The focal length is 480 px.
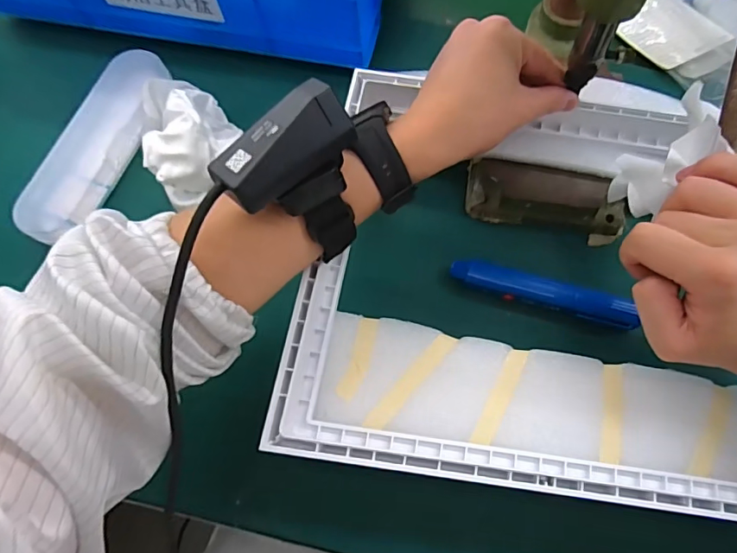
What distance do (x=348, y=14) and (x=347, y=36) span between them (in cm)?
2.1

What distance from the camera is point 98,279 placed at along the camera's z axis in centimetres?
24.1

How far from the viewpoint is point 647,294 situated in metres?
0.245

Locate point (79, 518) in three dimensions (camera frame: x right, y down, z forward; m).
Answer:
(-0.120, 0.103, 0.225)

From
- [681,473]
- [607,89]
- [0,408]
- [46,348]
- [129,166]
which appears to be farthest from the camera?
[129,166]

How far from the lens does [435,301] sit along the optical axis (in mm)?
359

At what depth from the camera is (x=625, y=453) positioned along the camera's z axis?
10.93 inches

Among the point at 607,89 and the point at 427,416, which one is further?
the point at 607,89

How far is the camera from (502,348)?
31.2cm

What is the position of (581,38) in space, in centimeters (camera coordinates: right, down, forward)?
(13.3, -14.8, 28.4)

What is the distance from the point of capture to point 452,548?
0.299 metres

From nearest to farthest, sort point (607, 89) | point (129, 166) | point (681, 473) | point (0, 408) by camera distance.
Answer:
point (0, 408) < point (681, 473) < point (607, 89) < point (129, 166)

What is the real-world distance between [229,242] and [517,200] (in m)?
0.216

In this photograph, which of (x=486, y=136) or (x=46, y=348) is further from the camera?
(x=486, y=136)

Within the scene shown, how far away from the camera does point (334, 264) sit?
340mm

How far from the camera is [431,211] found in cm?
38.6

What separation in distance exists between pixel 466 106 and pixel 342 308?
15.5 centimetres

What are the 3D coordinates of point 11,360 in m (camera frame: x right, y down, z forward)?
(-0.142, 0.034, 0.219)

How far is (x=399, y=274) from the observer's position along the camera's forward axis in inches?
14.37

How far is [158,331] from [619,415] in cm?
26.6

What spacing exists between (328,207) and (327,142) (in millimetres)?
39

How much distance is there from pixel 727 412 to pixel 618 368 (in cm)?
7.2

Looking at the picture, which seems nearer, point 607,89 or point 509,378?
point 509,378
